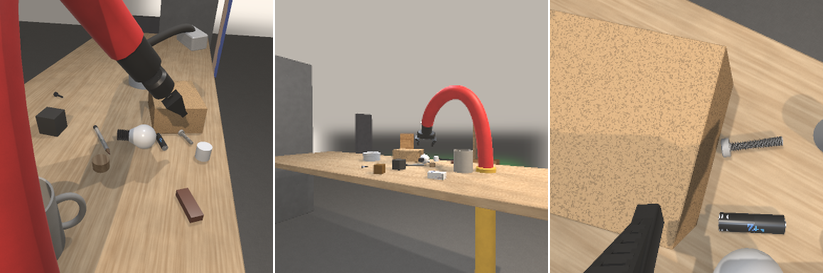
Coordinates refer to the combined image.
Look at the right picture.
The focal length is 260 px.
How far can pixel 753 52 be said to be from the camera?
21.8 cm

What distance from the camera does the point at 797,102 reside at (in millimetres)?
203

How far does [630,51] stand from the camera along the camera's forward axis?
0.546 ft

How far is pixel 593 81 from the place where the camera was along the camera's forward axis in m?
0.17

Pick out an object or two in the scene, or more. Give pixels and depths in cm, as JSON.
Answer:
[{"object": "battery", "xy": [752, 223], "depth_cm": 18.7}, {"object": "box", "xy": [585, 118], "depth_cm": 16.8}, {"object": "bolt", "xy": [750, 145], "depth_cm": 19.8}]
